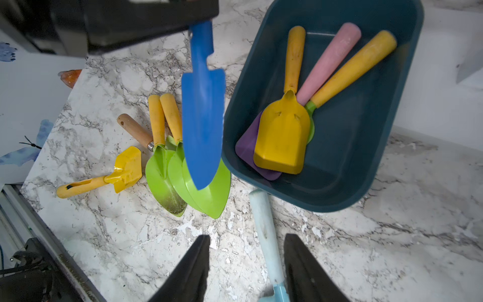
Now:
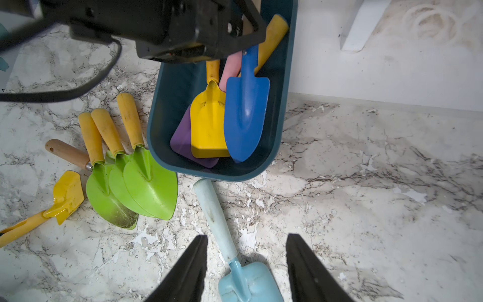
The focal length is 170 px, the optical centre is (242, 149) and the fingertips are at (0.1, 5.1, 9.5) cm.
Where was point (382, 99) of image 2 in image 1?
out of view
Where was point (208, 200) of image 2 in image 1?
[263, 214]
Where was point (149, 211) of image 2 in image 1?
[199, 205]
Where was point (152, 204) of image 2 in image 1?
[204, 199]
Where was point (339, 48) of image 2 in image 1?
[456, 81]
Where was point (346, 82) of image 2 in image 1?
[457, 123]
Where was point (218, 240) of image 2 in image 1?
[267, 258]
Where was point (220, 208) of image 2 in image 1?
[273, 225]
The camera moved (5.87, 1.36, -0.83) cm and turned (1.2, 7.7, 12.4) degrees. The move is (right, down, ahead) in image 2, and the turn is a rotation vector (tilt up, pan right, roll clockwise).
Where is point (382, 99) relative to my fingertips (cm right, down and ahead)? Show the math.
Match in image 1: out of view, so can't triangulate
Depth ~ 20.5 cm
Right of the camera ~ 17.0 cm
Down from the camera ~ -5.7 cm
Offset = (right, down, depth) - fingertips = (17.0, -5.7, 20.5) - (0.1, 5.1, 9.5) = (16.9, -10.8, 11.0) cm
Between the fingers? no
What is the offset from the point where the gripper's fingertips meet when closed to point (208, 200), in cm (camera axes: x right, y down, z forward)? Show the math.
Match in image 1: (263, 214)
Lens distortion: small
Corrected for the turn = (263, 214) rotated by (-1.2, -7.7, -12.4) degrees = (254, 214)
Parallax in x = 254 - 208 = 46 px
Pixels from centre = 254 - 242 = 12 px
Depth = (focal length * move right - pixels from centre * move ahead) / parallax = (170 * 5.87 - 12 * (-0.83)) / 46 = (997.9 - (-9.96)) / 46 = 1007.86 / 46 = 21.9 cm
Right of the camera ~ -4.4 cm
Down from the camera ~ 6.1 cm
Offset = (right, down, depth) - fingertips = (-4.4, 6.1, 21.9) - (0.1, 5.1, 9.5) = (-4.5, 1.0, 12.4) cm
Between the fingers? no
